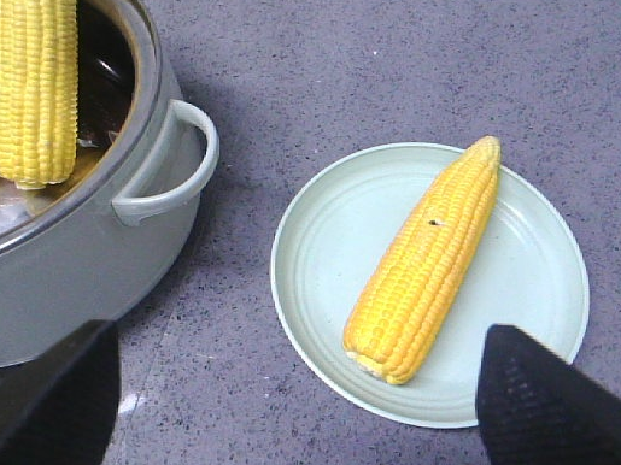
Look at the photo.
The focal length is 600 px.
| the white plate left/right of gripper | right |
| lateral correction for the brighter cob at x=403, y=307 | right |
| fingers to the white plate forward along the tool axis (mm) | 247 |
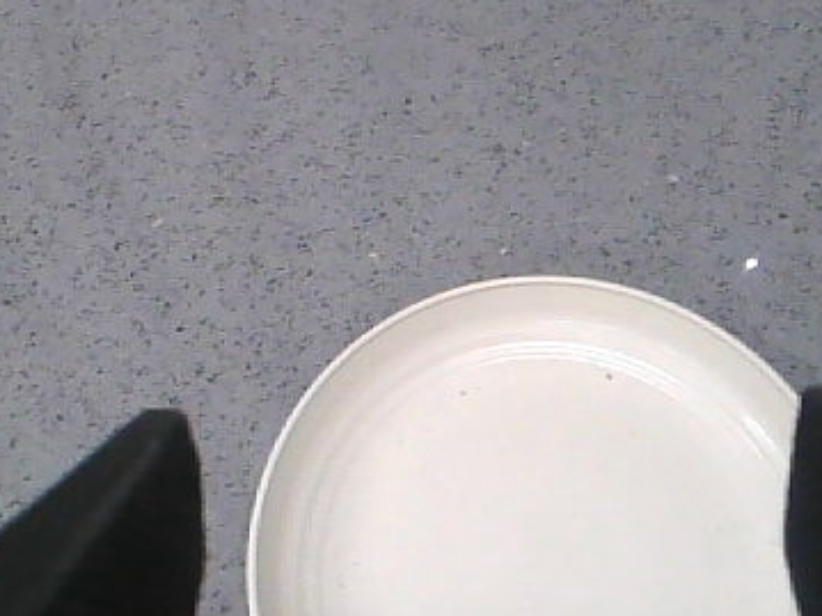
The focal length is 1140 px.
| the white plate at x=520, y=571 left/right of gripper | right |
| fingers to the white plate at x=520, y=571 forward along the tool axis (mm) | 199 |
